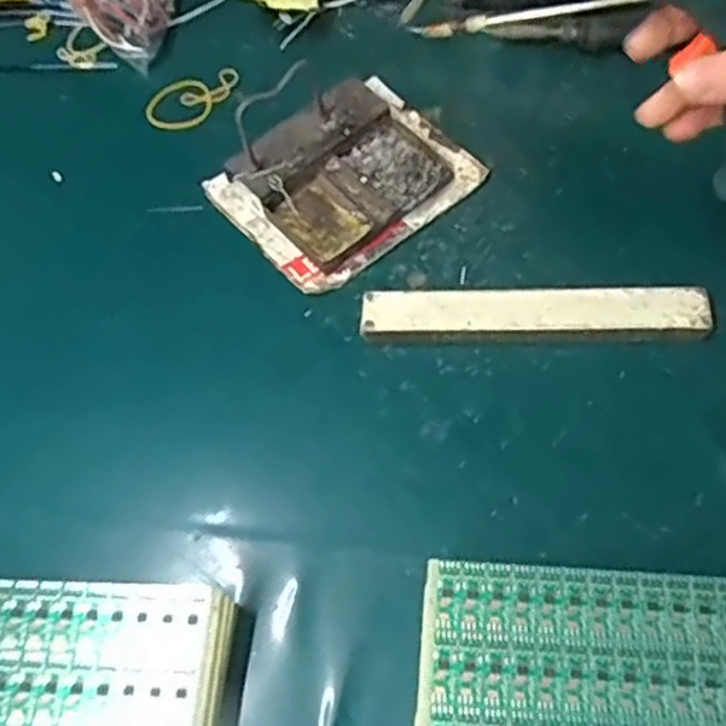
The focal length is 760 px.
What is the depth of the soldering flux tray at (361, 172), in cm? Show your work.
Edges: (253, 245), (429, 120)
Physical size: about 14.1 cm
Apparent size = sqrt((429 - 253)^2 + (245 - 120)^2) = 216 px
Depth = focal length * physical size / apparent size = 760 * 14.1 / 216 = 49.6 cm
